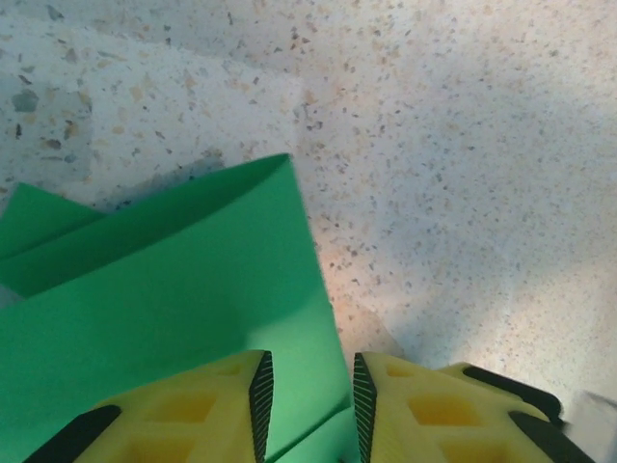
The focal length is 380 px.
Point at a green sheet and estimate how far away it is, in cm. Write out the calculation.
Position in the image: (200, 274)
Edges: (6, 309), (330, 307)
Size in the image = √((330 - 6)² + (309 - 307)²) = 324 px
Actual size ≈ 9.7 cm
Distance from the camera = focal length · actual size / size in the image = 380 · 9.7 / 324 = 11.4 cm
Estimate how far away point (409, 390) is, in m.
0.069
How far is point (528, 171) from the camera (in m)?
0.225
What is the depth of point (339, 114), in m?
0.133
